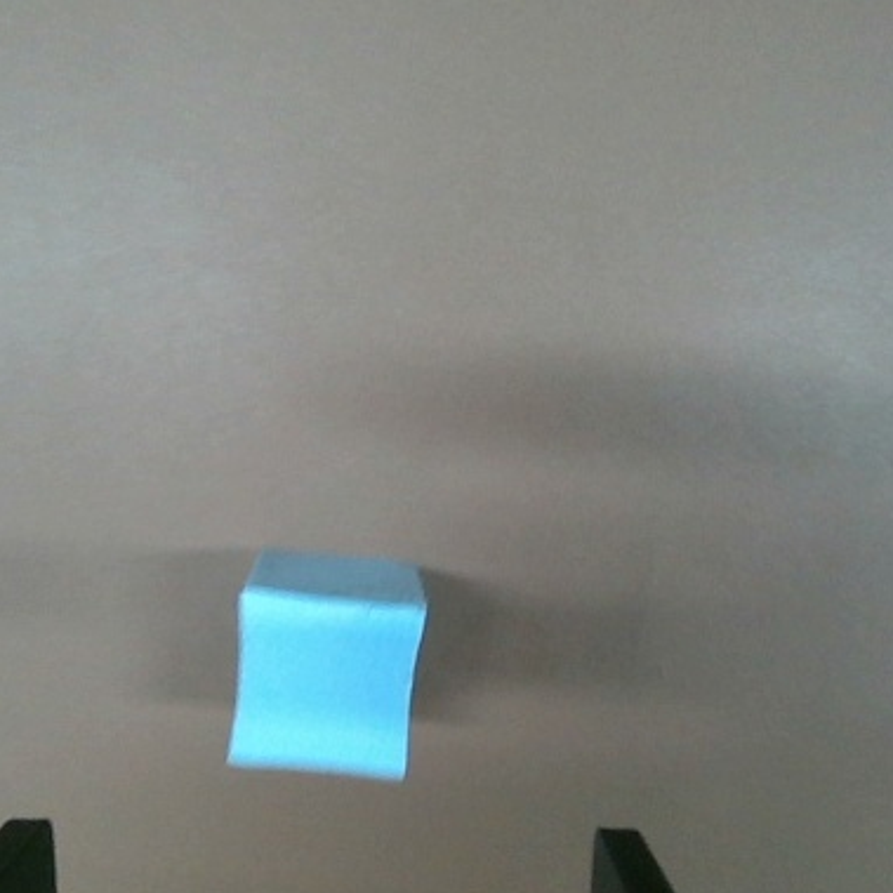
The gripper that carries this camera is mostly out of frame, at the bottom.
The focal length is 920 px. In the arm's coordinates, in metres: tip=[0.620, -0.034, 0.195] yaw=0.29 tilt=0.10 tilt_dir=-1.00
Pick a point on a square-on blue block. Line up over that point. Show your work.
Square-on blue block: at (331, 625)
Going straight down, the gripper lands at: (339, 656)
Error right in the picture ≈ -0.002 m
Error up in the picture ≈ 0.010 m
Picture right, in the arm's axes = (cos(yaw), sin(yaw)) = (cos(0.29), sin(0.29)) = (0.958, 0.286)
Picture up, in the arm's axes = (-sin(yaw), cos(yaw)) = (-0.286, 0.958)
Move = error right * picture right + error up * picture up = -0.002 * (0.958, 0.286) + 0.010 * (-0.286, 0.958) = (-0.005, 0.009) m
Target = tip + move = (0.620, -0.034) + (-0.005, 0.009) = (0.615, -0.025) m
Length of the move = sqrt((-0.005)^2 + 0.009^2) = 0.010 m
Lined up before moving (within 0.02 m)? 0.010 < 0.02, so yes
